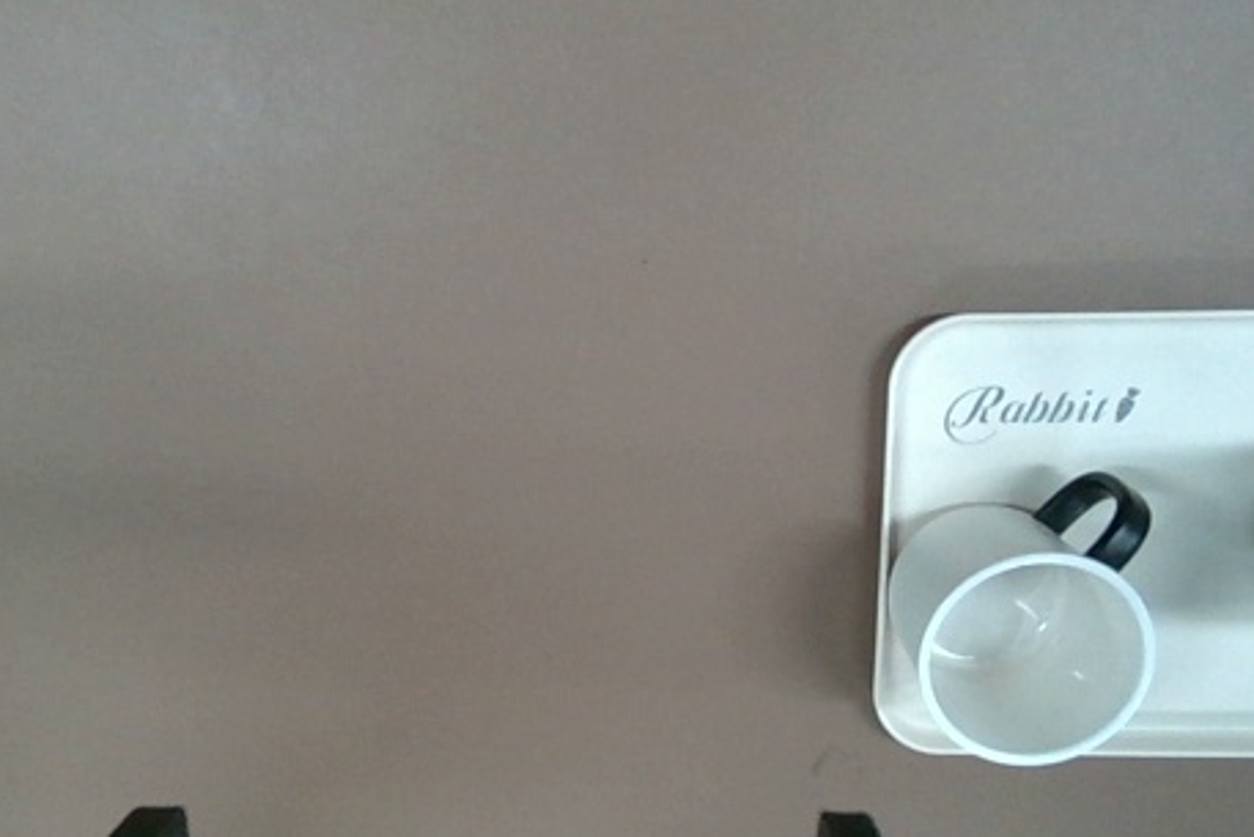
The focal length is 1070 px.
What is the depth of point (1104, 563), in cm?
43.4
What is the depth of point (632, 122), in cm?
47.7
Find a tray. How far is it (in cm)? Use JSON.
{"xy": [1197, 407], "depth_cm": 48.7}
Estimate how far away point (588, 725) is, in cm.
55.5
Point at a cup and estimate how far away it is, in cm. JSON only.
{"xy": [1027, 632], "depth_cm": 51.9}
